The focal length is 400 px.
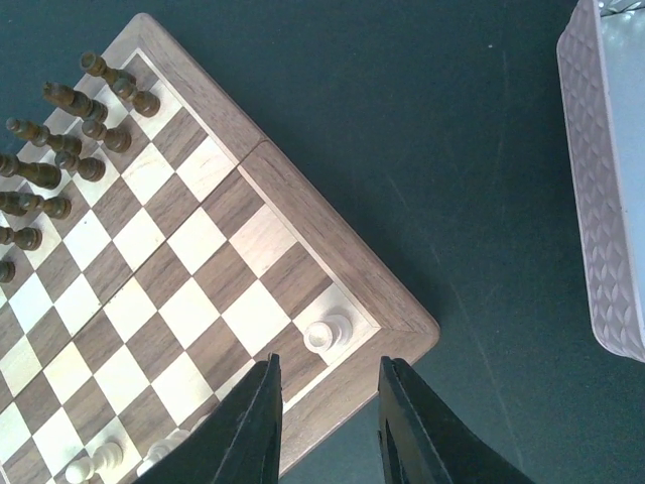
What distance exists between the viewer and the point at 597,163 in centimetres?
16.6

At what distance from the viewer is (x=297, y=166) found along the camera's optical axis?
0.803ft

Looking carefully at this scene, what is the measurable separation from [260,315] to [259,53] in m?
0.174

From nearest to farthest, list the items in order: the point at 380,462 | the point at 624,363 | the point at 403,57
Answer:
the point at 624,363 → the point at 380,462 → the point at 403,57

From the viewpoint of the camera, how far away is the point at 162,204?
242 millimetres

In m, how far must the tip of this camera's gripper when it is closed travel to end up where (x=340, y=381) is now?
0.108

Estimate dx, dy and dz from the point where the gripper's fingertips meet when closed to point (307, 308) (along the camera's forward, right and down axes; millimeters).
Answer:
(111, -8, 1)

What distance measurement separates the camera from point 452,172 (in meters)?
0.217

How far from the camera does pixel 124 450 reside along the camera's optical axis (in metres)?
0.229

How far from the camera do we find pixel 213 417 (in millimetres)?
64

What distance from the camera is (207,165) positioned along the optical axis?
0.772ft

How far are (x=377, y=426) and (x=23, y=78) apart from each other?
38.8 centimetres

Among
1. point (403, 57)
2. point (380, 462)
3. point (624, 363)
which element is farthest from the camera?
point (403, 57)

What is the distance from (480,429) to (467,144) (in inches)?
5.88

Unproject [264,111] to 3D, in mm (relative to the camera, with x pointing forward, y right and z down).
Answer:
(257, -35, -86)

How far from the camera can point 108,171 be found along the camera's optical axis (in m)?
0.258

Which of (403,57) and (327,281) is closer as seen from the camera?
(327,281)

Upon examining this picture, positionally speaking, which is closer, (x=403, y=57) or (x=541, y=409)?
(x=541, y=409)

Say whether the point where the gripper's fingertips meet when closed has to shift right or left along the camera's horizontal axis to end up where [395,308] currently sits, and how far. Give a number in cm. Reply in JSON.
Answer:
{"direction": "right", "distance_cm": 3.5}

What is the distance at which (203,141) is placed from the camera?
239 mm

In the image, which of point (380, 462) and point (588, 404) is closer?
point (588, 404)

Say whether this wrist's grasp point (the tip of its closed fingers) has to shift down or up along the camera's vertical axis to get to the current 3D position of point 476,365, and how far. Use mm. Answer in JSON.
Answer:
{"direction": "down", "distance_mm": 30}

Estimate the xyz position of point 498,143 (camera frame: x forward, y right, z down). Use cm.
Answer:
(21.2, 9.7, -5.4)

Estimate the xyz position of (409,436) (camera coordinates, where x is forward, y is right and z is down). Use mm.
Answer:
(65, 15, 32)

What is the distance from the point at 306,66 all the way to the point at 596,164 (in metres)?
0.172

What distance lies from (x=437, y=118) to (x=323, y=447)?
0.643ft
